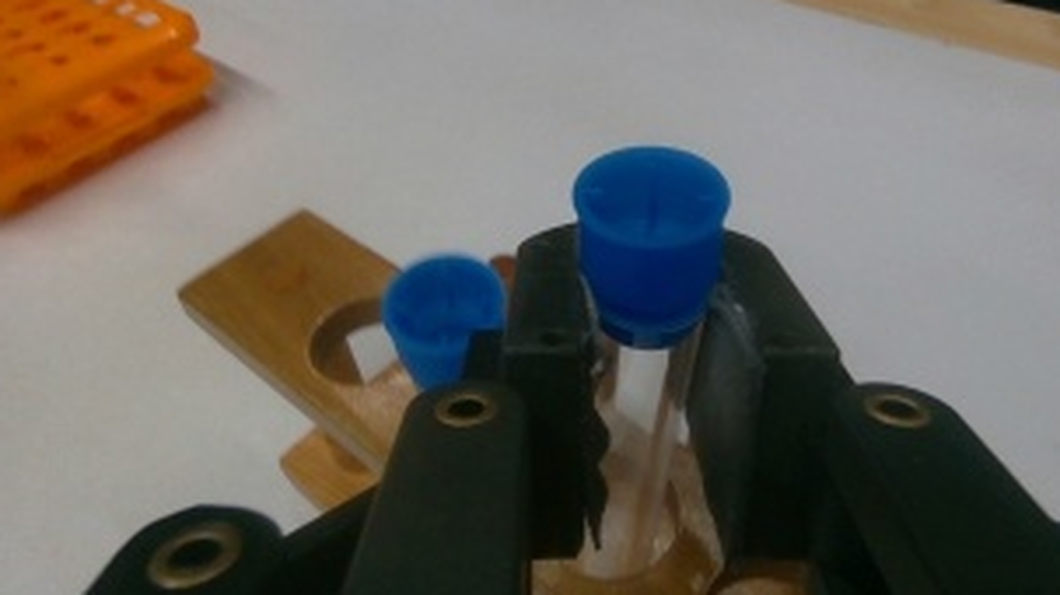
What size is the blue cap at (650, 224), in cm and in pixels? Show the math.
Real size ≈ 2.1 cm
Edges: (650, 148), (650, 348)
Size in the image = 348 − 148 = 200 px
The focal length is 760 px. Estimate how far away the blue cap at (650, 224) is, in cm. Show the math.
Depth = focal length × real size / size in the image = 760 × 2.1 / 200 = 8.0 cm
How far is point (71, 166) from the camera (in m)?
0.349
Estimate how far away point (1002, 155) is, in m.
0.308
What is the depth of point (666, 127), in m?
0.339
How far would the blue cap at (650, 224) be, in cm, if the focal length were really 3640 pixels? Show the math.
Depth = focal length × real size / size in the image = 3640 × 2.1 / 200 = 38.2 cm
